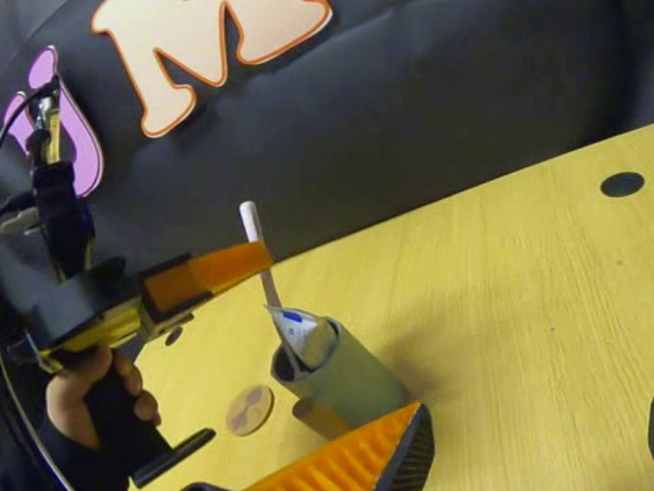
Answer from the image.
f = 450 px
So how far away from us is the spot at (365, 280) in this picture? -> 60 centimetres
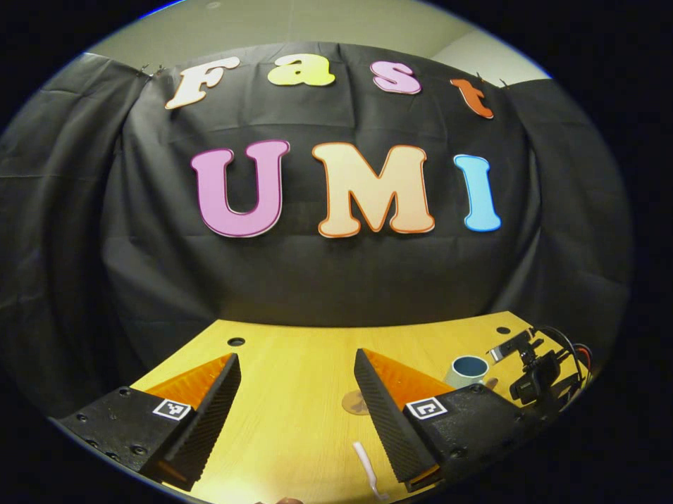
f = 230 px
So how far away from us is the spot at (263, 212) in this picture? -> 58 centimetres
